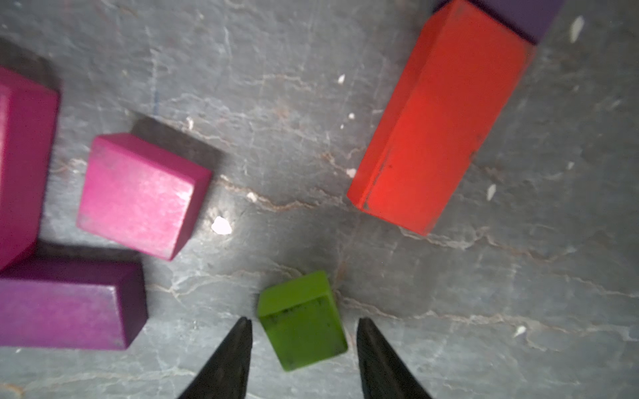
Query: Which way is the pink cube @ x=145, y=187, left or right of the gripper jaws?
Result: Should be left.
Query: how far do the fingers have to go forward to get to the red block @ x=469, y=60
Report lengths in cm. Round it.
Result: The red block @ x=469, y=60: 1 cm.
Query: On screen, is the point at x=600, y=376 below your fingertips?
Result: Yes.
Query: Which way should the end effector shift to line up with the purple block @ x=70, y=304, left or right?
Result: Confirmed: left.
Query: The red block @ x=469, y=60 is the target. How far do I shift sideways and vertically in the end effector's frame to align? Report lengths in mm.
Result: It's 45 mm right and 93 mm up.
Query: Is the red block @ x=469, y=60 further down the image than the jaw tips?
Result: No.
